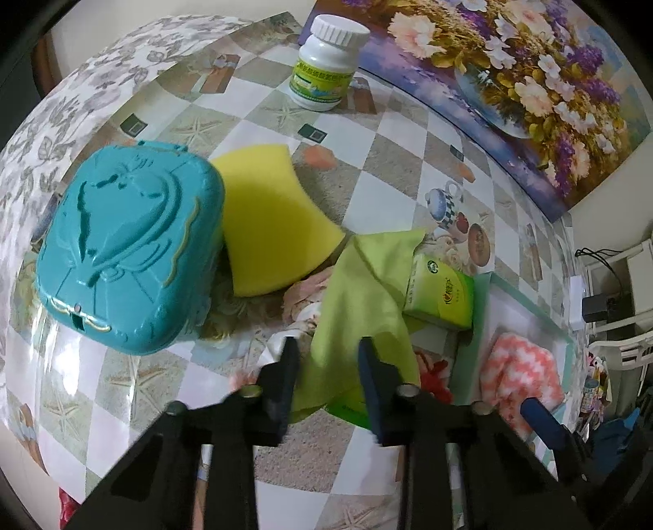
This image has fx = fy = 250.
Tell me if the spot at pixel (227, 348) is nearer to the camera than 33 cm. Return a boolean.
True
what depth is the spot at pixel (150, 368) at
Answer in a sentence.
It's 13 cm away.
How far off is the spot at pixel (382, 195) from whoever took this picture? Tell me briefly.
22 cm.
What's the distance from my viewpoint to the spot at pixel (292, 352)? Answer in a sentence.
I'd say 10 cm.
what depth is the spot at pixel (511, 194) at
Tell me briefly.
About 31 cm from the camera.
